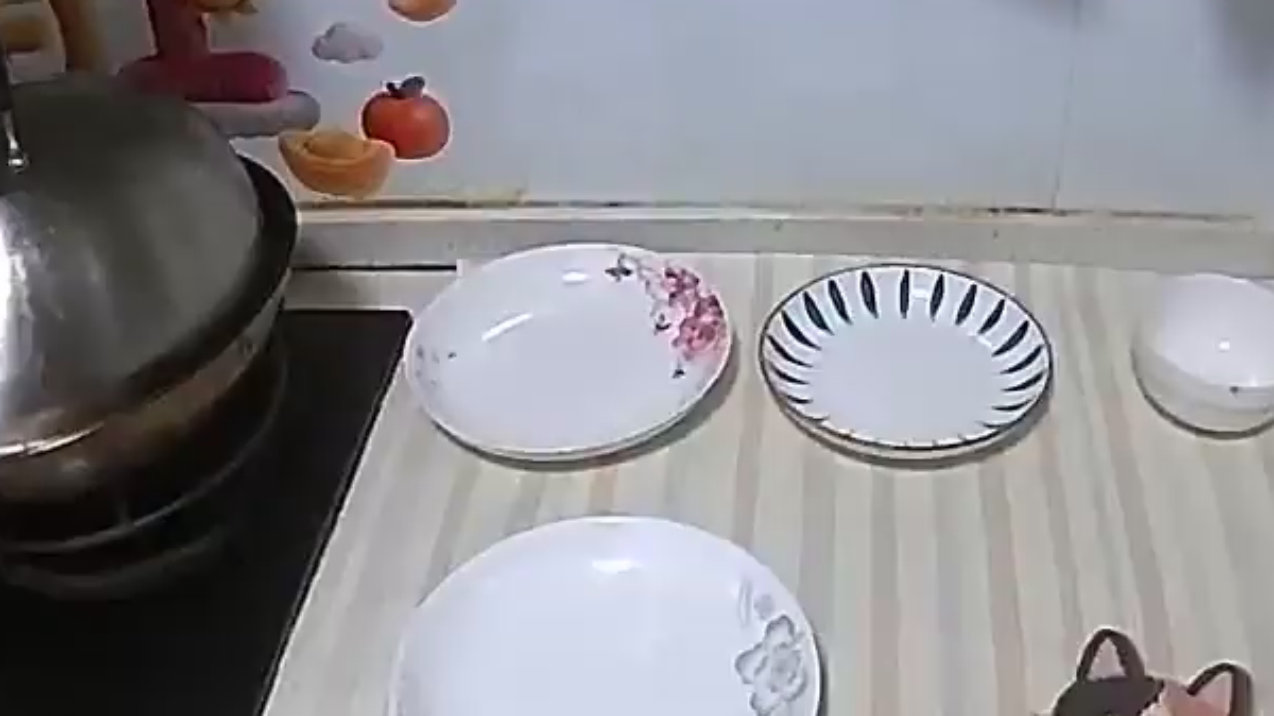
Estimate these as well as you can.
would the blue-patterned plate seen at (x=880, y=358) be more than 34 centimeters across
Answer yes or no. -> No
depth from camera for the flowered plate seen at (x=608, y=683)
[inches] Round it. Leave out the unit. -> 25
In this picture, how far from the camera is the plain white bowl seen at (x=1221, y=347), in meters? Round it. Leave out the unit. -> 0.75
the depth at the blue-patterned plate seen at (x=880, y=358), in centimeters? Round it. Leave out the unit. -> 82
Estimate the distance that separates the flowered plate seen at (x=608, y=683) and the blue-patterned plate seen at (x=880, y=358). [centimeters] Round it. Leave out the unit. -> 29
